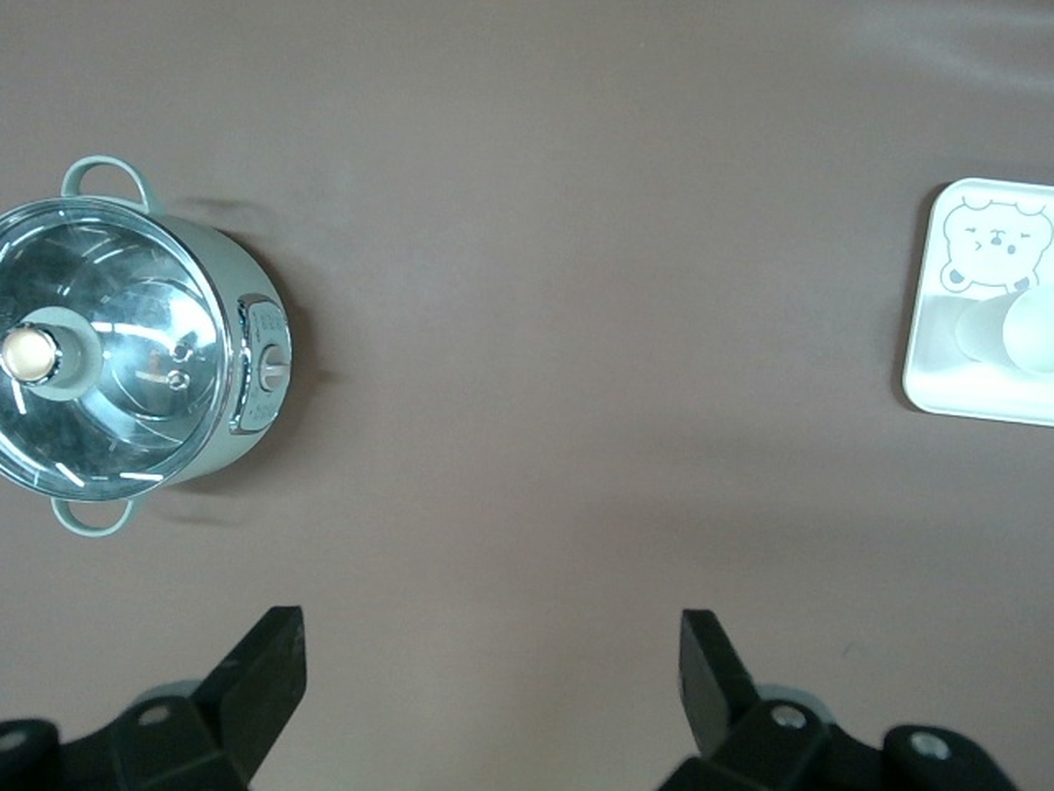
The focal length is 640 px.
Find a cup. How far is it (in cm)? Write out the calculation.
Location: (1007, 335)
Edge pixels: (1004, 295), (1004, 366)
Apparent size = 366 - 295 = 71 px
True size ~ 6.6 cm
Distance = focal length * true size / apparent size = 640 * 6.6 / 71 = 59.5 cm
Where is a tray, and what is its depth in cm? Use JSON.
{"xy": [949, 379], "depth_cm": 61.1}
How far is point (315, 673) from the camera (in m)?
0.671
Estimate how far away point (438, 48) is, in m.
0.604
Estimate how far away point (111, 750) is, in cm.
9.8
